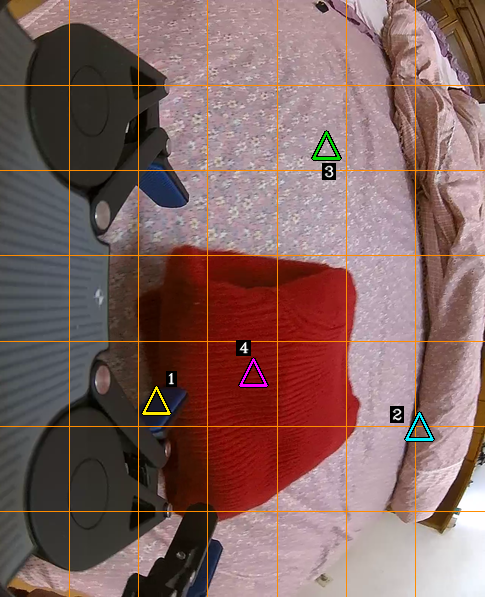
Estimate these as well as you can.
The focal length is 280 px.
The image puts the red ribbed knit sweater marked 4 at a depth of 15.8 cm.
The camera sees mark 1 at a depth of 12.0 cm.
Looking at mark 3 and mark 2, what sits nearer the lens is mark 3.
